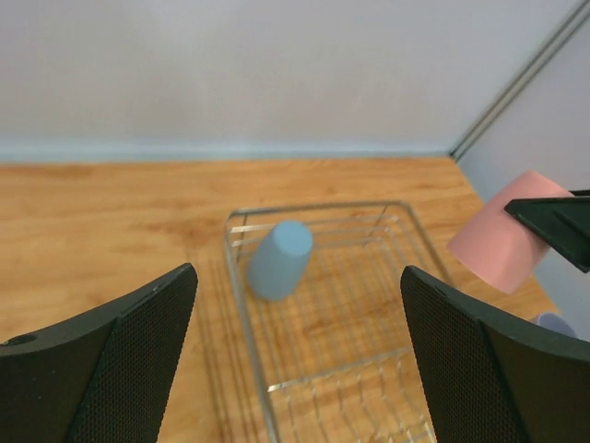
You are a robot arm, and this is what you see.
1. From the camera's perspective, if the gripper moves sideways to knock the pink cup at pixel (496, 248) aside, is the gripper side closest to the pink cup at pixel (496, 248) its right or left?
Right
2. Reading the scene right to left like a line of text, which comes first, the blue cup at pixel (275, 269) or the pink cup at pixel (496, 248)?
The pink cup
